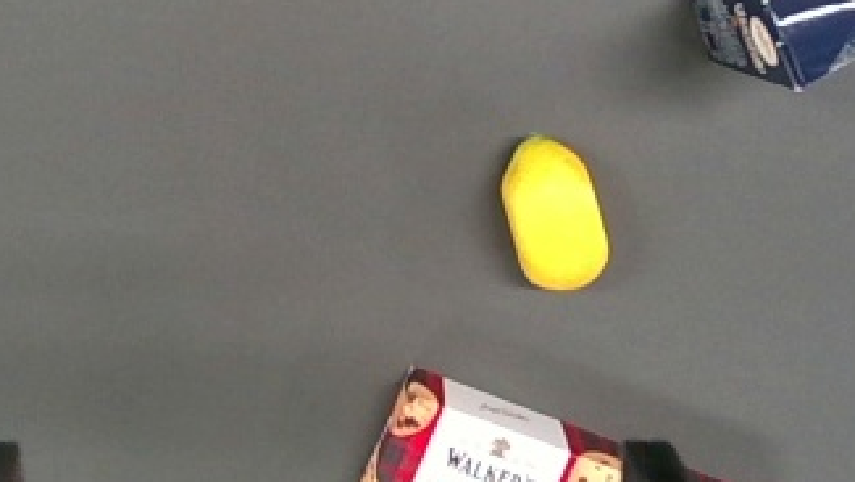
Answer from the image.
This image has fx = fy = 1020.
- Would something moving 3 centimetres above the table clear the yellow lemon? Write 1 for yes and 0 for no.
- 0
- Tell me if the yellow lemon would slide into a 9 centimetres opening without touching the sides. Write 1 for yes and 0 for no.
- 1
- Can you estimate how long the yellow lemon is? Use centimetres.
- ~8.1 centimetres
